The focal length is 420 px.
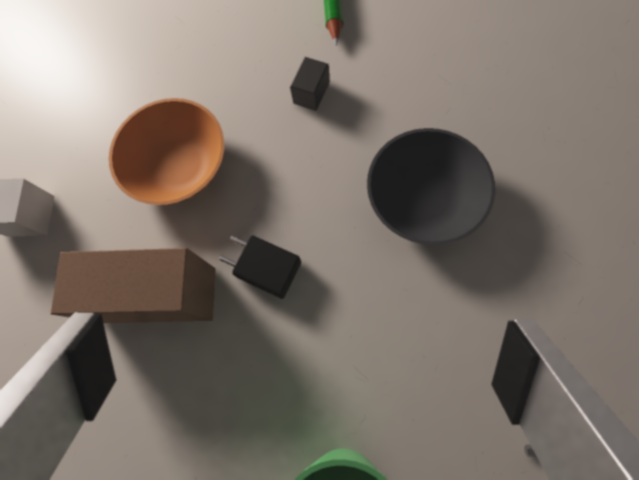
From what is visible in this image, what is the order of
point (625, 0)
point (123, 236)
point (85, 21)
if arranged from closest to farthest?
point (123, 236)
point (625, 0)
point (85, 21)

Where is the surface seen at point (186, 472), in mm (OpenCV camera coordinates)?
(-101, 175, 319)

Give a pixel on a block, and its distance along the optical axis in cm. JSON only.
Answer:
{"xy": [310, 83], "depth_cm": 37.4}

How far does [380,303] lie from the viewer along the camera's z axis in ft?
1.128

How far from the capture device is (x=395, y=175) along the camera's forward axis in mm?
367

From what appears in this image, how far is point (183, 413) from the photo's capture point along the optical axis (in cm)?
33.0

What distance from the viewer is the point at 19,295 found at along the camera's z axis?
36.7cm

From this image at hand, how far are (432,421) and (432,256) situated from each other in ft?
0.418

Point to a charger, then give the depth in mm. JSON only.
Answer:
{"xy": [265, 265], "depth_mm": 338}

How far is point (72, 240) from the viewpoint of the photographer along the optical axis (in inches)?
14.88

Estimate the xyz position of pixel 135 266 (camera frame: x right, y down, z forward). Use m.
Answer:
(-0.129, 0.018, 0.295)

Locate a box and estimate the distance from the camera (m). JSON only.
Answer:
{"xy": [135, 285], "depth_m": 0.291}

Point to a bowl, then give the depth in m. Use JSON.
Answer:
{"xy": [430, 186], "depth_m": 0.365}

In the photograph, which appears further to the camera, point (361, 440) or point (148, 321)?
point (148, 321)

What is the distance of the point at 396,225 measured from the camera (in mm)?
345

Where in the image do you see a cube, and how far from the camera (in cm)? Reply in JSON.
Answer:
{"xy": [24, 208], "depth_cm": 35.5}

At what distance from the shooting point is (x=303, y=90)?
1.225 feet

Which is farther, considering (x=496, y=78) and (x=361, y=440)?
(x=496, y=78)

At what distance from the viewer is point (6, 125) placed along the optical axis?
41.7cm

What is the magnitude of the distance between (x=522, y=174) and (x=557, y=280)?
0.310ft

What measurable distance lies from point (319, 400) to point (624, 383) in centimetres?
22.8

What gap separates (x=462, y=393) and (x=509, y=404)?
23.4cm
